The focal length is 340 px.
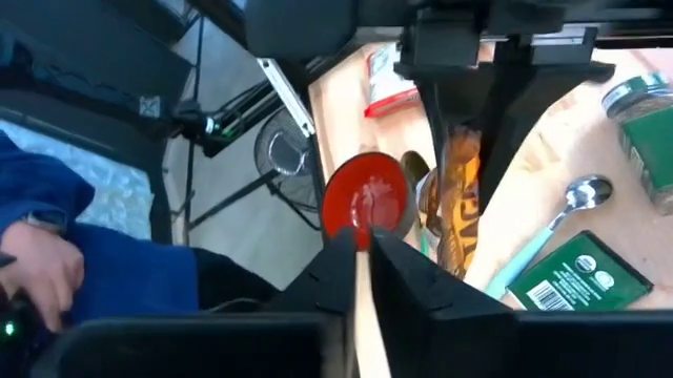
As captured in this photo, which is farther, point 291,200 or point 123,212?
point 123,212

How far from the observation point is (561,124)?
341 mm

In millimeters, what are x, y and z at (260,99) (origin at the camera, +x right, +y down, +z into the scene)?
(-148, -174, 679)

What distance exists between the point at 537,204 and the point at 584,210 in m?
0.038

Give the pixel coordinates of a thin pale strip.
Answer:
(362, 305)

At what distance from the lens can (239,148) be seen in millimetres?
2285

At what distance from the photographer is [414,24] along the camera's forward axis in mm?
127

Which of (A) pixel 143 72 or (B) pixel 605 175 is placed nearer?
(B) pixel 605 175

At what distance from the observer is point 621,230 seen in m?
0.283

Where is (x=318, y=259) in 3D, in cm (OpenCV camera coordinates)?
(-0.4, 1.8, 8.2)

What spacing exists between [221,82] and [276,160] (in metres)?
1.820

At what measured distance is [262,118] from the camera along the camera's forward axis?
0.681 m

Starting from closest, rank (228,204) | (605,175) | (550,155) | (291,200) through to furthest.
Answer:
(605,175) < (550,155) < (291,200) < (228,204)

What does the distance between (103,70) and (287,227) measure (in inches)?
80.48

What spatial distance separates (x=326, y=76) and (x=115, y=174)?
7.575 feet

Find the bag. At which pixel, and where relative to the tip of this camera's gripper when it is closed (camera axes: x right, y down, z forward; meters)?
(456, 200), offset (0.041, -0.013, 0.035)

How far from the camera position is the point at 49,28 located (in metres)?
2.362

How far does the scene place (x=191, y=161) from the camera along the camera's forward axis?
2.651 meters

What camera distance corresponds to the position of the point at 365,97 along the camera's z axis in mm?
523
